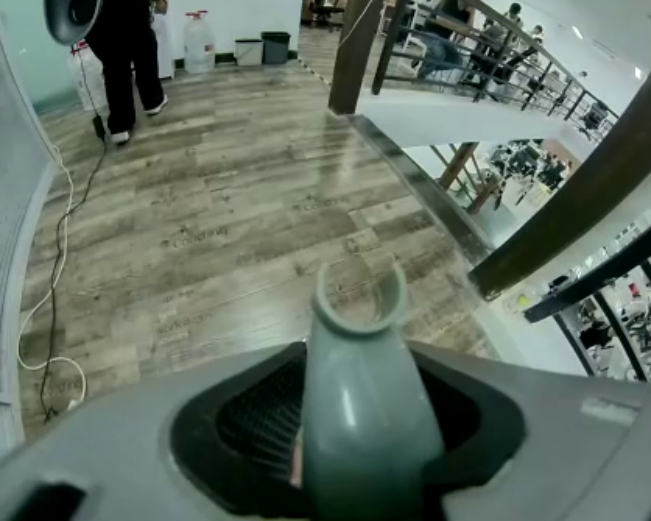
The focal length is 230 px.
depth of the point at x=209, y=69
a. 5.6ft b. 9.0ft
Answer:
a.
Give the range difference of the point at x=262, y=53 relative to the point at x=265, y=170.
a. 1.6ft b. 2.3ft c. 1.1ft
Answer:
b.
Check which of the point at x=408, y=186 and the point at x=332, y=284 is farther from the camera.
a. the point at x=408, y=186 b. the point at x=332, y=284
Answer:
a.
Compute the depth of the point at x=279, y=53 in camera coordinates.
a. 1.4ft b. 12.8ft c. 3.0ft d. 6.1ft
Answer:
d.
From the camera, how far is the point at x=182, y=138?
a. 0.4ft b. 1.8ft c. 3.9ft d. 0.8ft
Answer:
c.
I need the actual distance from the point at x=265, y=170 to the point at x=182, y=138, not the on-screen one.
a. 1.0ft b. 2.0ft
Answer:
b.
